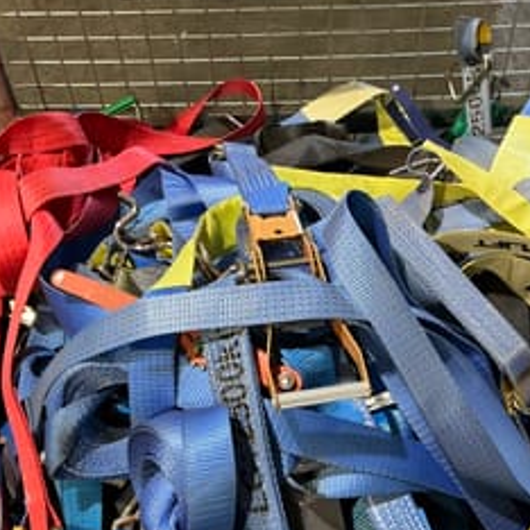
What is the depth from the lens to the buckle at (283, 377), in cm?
106.2
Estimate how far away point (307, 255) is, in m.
1.032
